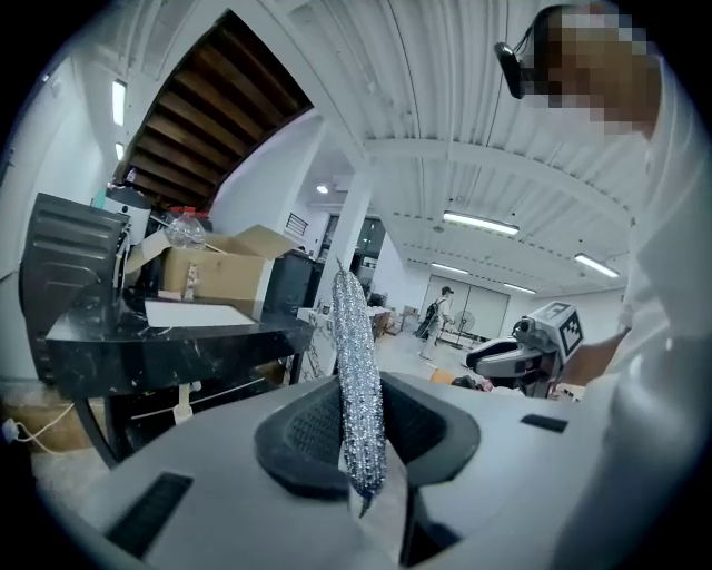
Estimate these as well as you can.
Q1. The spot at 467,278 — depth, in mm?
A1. ~4977 millimetres

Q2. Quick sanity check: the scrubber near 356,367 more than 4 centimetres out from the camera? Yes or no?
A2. Yes

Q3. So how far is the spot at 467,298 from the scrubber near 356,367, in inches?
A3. ~241.4 inches

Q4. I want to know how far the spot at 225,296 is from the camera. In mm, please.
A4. ~840 millimetres

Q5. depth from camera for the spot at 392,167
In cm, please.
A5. ~208.5 centimetres

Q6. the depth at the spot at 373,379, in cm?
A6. ~8.2 centimetres

